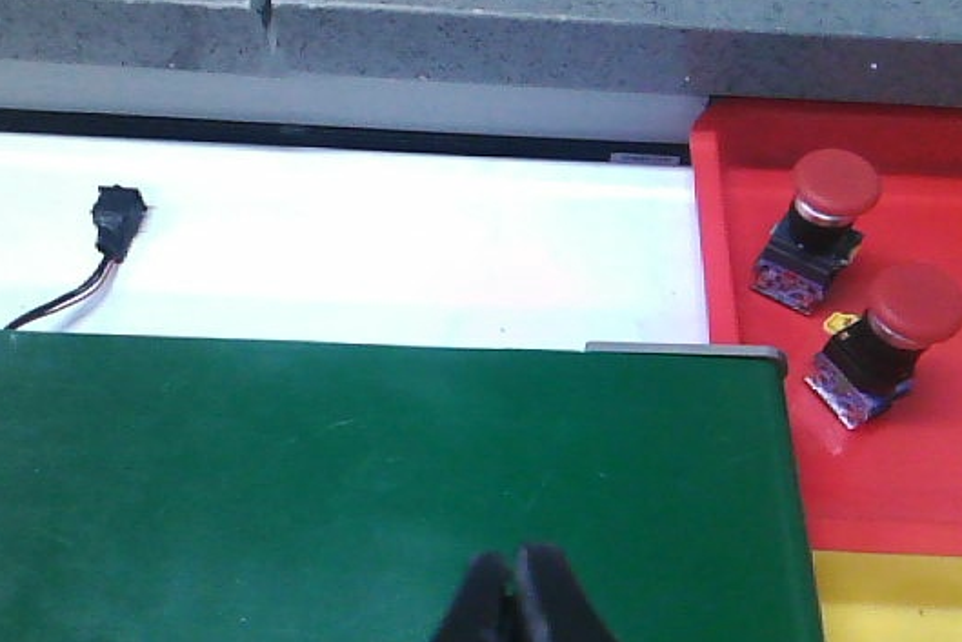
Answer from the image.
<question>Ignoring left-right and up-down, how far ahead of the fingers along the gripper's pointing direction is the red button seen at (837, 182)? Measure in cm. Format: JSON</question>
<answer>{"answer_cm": 29}</answer>
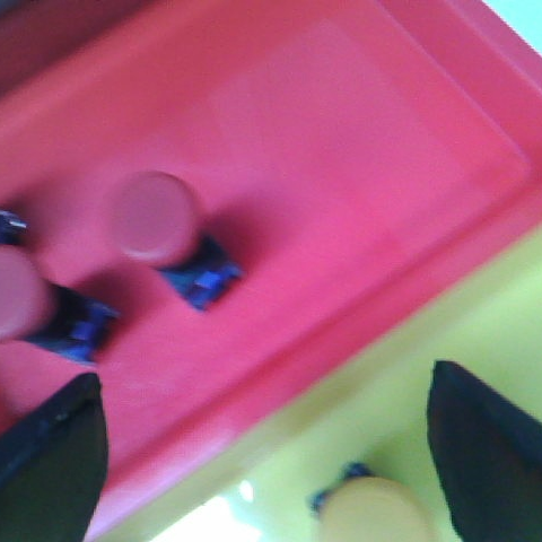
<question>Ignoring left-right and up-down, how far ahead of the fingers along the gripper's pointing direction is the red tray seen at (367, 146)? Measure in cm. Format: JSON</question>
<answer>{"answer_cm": 20}</answer>
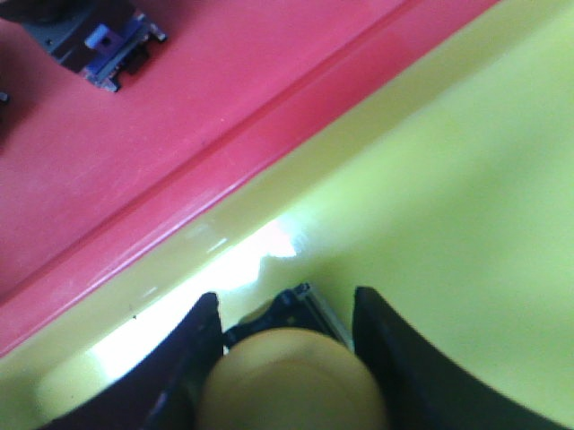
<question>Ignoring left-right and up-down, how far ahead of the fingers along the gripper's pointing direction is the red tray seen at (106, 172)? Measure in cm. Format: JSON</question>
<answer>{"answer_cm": 7}</answer>
